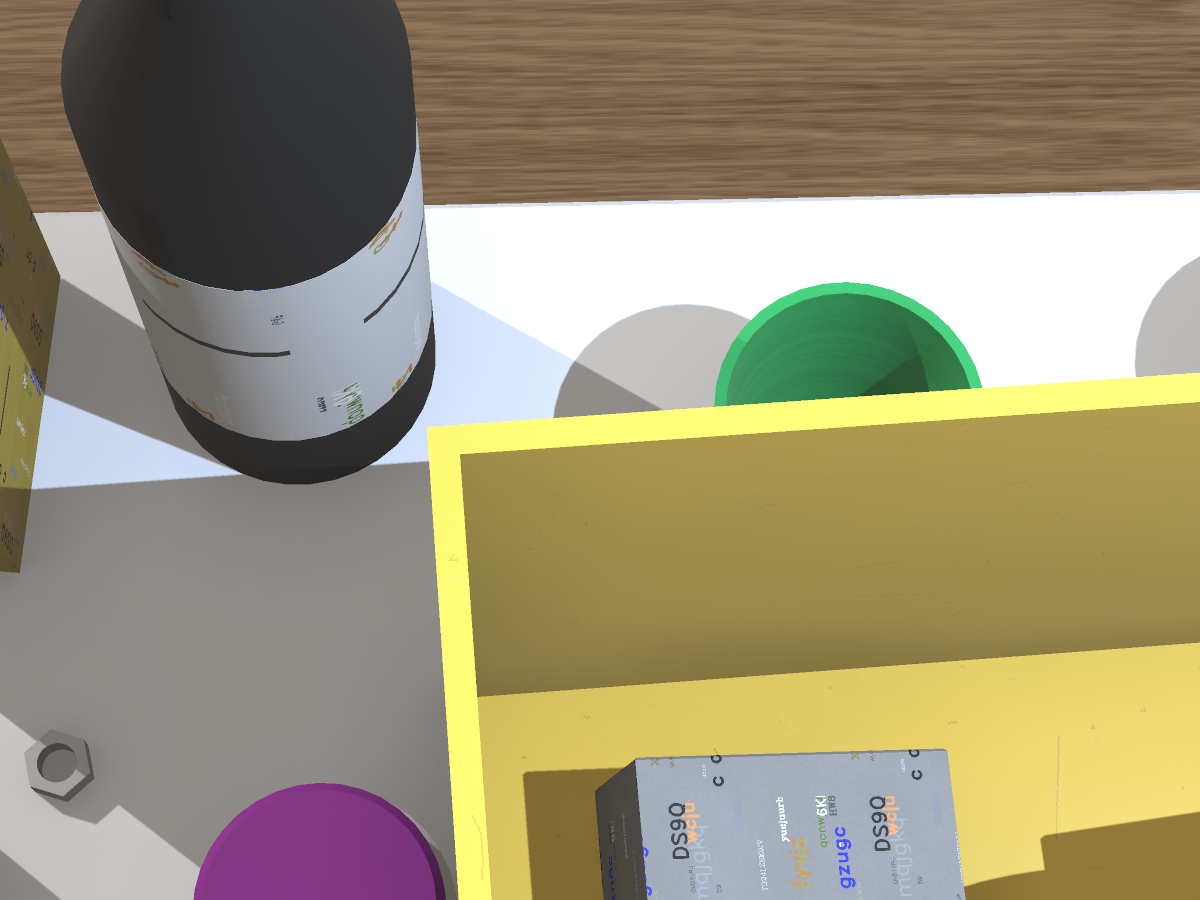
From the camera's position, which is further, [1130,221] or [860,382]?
[1130,221]

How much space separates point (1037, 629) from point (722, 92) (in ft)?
3.632

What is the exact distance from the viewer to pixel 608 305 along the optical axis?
31.14 inches

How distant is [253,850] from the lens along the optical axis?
0.613m

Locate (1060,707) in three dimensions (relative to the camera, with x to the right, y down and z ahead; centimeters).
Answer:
(12.5, 7.0, 75.6)

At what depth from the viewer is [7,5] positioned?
180.7cm

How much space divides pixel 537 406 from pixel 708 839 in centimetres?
14.9

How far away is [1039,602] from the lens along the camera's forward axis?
0.703 m

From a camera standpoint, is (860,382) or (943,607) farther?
(860,382)

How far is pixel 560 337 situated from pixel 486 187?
100.1 centimetres

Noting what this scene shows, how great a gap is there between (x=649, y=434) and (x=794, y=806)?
0.589ft

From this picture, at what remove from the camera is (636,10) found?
1.818 m

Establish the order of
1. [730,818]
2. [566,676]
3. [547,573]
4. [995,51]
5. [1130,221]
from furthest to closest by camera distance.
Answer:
1. [995,51]
2. [1130,221]
3. [566,676]
4. [730,818]
5. [547,573]

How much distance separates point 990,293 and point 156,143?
0.297 metres

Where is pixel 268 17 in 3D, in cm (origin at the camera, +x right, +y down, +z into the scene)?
(-6.6, -8.6, 55.7)

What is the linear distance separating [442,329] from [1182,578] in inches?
8.74

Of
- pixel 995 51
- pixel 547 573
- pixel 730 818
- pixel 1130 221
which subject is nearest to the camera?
pixel 547 573

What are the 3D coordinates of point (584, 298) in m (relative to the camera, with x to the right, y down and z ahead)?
(-0.004, -0.043, 0.791)

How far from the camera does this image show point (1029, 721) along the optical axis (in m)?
0.755

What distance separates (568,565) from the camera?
24.86 inches

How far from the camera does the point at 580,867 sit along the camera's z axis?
739 millimetres

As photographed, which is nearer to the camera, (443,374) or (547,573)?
(547,573)

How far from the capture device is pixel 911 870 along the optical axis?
700mm
